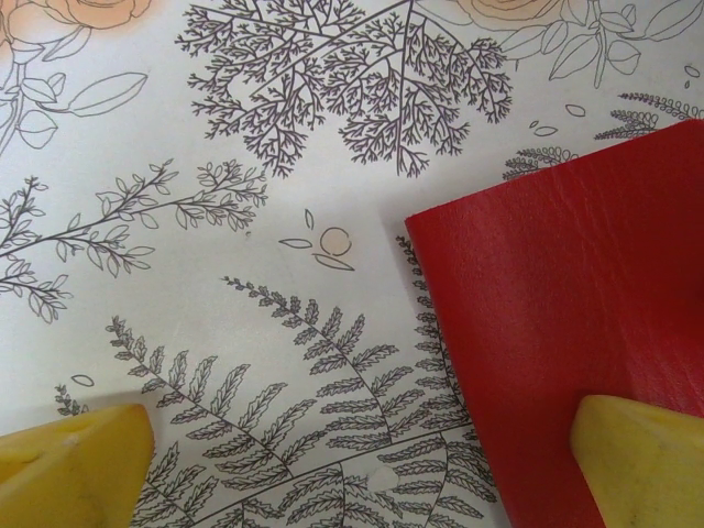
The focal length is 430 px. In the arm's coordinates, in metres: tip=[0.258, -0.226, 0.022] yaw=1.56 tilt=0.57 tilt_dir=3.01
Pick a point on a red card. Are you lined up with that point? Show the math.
Red card: at (563, 272)
Going straight down, the gripper lands at: (360, 412)
Error right in the image ≈ 0.044 m
Error up in the image ≈ 0.032 m
Image right, in the arm's axes = (cos(yaw), sin(yaw)) = (cos(1.56), sin(1.56)) = (0.011, 1.000)
Image up, in the arm's axes = (-sin(yaw), cos(yaw)) = (-1.000, 0.011)
Move = error right · image right + error up · image up = 0.044 · (0.011, 1.000) + 0.032 · (-1.000, 0.011) = (-0.032, 0.044) m
Goal = tip + move = (0.258, -0.226) + (-0.032, 0.044) = (0.226, -0.182) m
Length of the move = √((-0.032)² + 0.044²) = 0.054 m
Lined up (within 0.02 m)? 0.054 ≥ 0.02, so no
